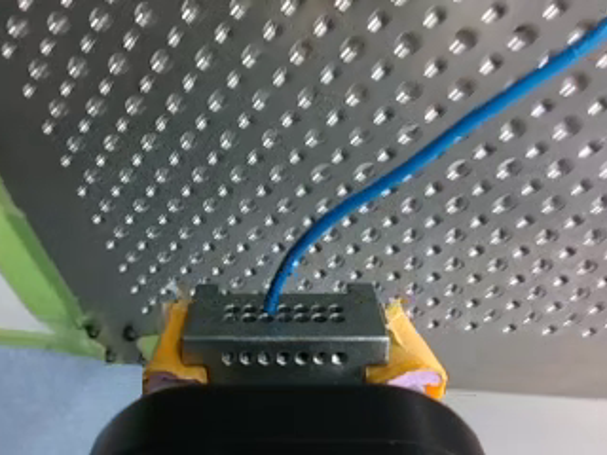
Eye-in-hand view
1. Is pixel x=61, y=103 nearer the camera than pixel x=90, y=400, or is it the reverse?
Pixel x=61, y=103.
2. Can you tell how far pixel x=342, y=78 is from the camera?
9.4 inches.
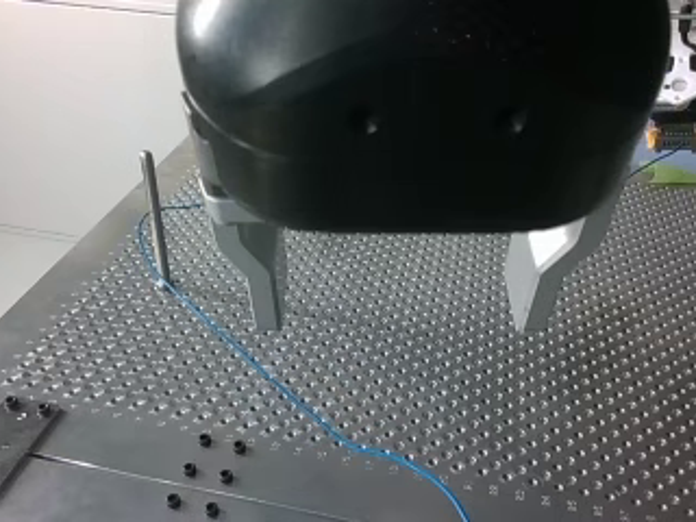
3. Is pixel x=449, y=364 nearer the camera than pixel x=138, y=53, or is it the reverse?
Pixel x=449, y=364.
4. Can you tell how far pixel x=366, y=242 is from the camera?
31.9 inches.
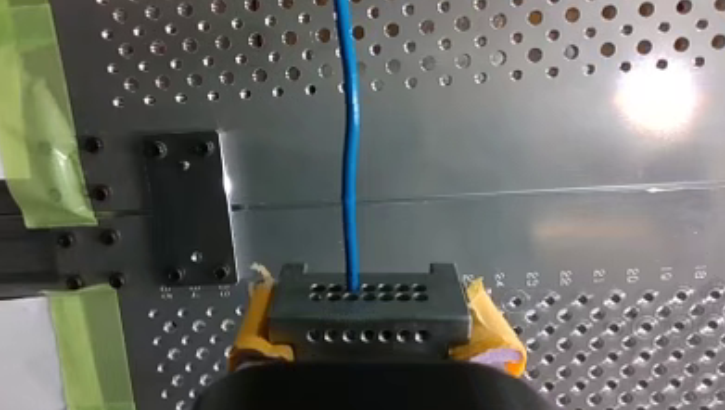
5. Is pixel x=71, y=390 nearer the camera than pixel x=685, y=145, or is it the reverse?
Pixel x=685, y=145.
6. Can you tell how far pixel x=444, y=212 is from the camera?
13.6 inches.
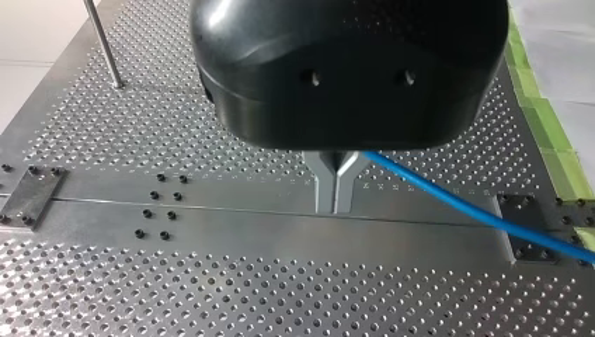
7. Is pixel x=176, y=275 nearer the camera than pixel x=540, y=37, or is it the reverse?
Pixel x=176, y=275.
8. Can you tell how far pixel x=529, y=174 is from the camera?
23.4 inches.
